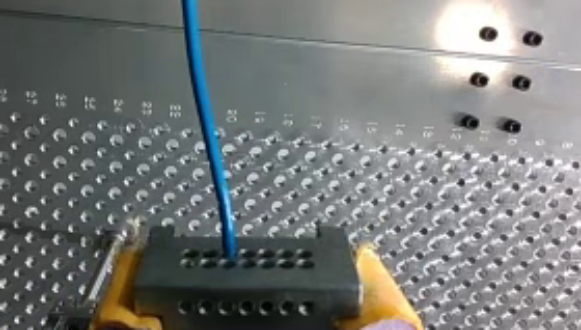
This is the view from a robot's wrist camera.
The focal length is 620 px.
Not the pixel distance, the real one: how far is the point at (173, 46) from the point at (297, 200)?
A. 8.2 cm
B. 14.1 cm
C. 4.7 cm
B
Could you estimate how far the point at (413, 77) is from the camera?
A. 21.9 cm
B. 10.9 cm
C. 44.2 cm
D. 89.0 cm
C
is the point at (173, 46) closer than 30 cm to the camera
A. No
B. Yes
A
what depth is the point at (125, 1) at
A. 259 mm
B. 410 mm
B
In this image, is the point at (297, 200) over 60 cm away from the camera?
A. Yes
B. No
B
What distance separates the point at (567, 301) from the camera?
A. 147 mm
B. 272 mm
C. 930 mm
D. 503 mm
D
